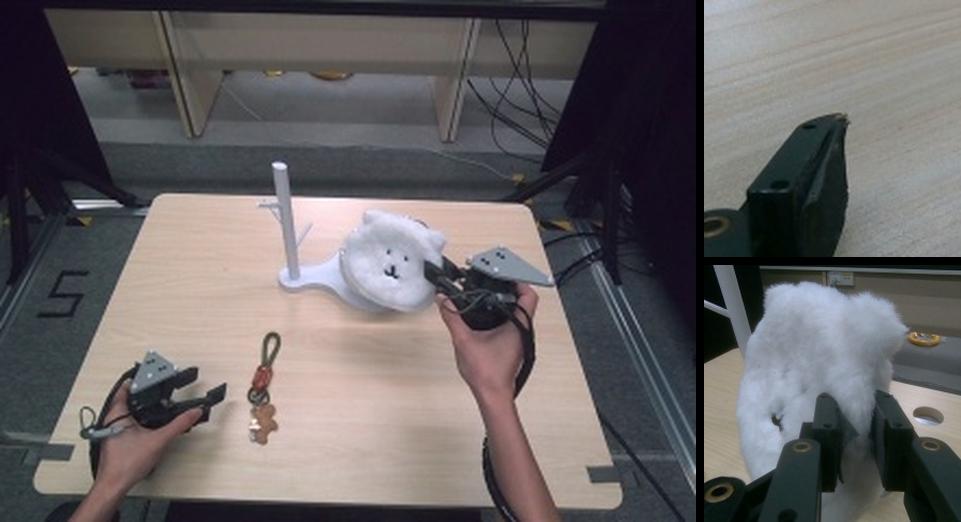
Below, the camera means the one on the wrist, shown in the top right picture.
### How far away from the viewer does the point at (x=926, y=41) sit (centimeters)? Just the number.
15.4

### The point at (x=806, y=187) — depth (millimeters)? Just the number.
75

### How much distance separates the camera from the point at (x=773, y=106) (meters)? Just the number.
0.140

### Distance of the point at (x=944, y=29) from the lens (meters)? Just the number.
0.157

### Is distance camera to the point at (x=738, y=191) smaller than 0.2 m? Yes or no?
yes

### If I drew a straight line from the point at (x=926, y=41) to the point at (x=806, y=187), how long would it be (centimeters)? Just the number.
9.8

